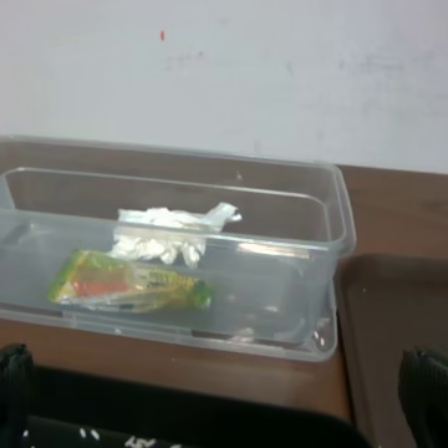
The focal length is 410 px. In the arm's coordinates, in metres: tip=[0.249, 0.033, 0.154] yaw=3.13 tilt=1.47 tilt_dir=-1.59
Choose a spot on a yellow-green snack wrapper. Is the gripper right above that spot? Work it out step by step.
Yellow-green snack wrapper: at (128, 280)
Going straight down, the gripper lands: below the picture
Offset right in the picture ~ -0.060 m
Offset up in the picture ~ 0.167 m
Picture right, in the arm's axes = (cos(yaw), sin(yaw)) = (cos(3.13), sin(3.13)) = (-1.000, 0.012)
Picture up, in the arm's axes = (-sin(yaw), cos(yaw)) = (-0.012, -1.000)
Move = offset right * picture right + offset up * picture up = -0.060 * (-1.000, 0.012) + 0.167 * (-0.012, -1.000) = (0.058, -0.168) m
Goal = tip + move = (0.249, 0.033) + (0.058, -0.168) = (0.307, -0.135) m
Length of the move = sqrt(0.058**2 + (-0.168)**2) = 0.178 m
Lined up (within 0.02 m)? 0.178 >= 0.02, so no
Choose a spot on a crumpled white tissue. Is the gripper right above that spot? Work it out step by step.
Crumpled white tissue: at (171, 230)
Going straight down, the gripper lands: below the picture
Offset right in the picture ~ -0.026 m
Offset up in the picture ~ 0.155 m
Picture right, in the arm's axes = (cos(yaw), sin(yaw)) = (cos(3.13), sin(3.13)) = (-1.000, 0.012)
Picture up, in the arm's axes = (-sin(yaw), cos(yaw)) = (-0.012, -1.000)
Move = offset right * picture right + offset up * picture up = -0.026 * (-1.000, 0.012) + 0.155 * (-0.012, -1.000) = (0.024, -0.155) m
Goal = tip + move = (0.249, 0.033) + (0.024, -0.155) = (0.273, -0.122) m
Length of the move = sqrt(0.024**2 + (-0.155)**2) = 0.157 m
Lined up (within 0.02 m)? 0.157 >= 0.02, so no
